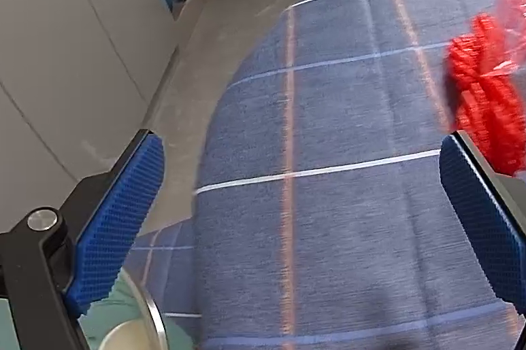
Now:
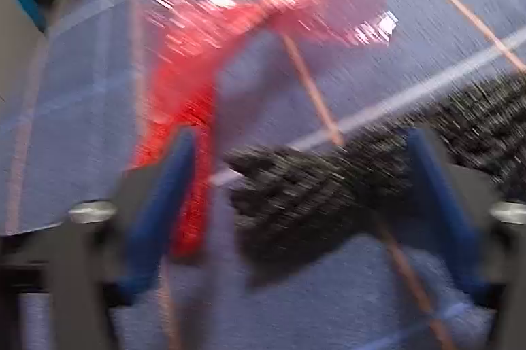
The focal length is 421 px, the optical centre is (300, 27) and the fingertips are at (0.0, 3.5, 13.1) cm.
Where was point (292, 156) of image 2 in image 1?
out of view
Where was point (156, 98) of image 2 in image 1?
[495, 57]
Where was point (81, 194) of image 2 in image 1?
[377, 137]
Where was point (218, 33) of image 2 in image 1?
out of view
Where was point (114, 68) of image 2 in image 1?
[387, 41]
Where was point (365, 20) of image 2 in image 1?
out of view
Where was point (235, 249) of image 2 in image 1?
out of view
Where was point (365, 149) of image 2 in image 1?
out of view
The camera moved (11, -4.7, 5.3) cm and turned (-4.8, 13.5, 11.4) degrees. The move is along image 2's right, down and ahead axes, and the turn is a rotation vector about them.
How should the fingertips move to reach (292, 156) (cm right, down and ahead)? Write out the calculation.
Match in image 1: out of view, so can't triangulate
Depth by eye ≈ 13.7 cm
Right of the camera ≈ -0.3 cm
Down from the camera ≈ 4.4 cm
From the fingertips = (right, down, depth) − fingertips = (-0.3, 4.4, 13.7) − (0.0, 3.5, 13.1) = (-0.3, 0.9, 0.6) cm
Between the fingers? maybe
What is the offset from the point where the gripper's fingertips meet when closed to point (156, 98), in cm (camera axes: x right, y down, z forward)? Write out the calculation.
Match in image 1: (495, 57)
Lens distortion: too large to triangulate
Depth by eye ≈ 18.4 cm
Right of the camera ≈ -6.6 cm
Down from the camera ≈ 3.3 cm
From the fingertips = (right, down, depth) − fingertips = (-6.6, 3.3, 18.4) − (0.0, 3.5, 13.1) = (-6.6, -0.2, 5.3) cm
Between the fingers? no
